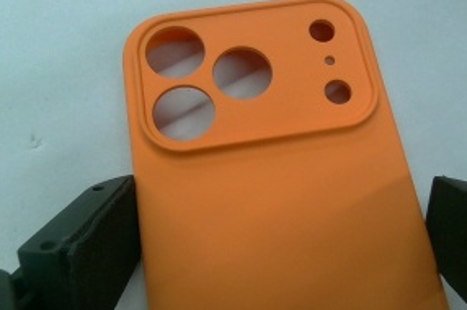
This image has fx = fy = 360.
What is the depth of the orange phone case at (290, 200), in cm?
8.9
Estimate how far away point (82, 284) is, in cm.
6.3
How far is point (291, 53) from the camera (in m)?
0.094
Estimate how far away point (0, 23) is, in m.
0.119
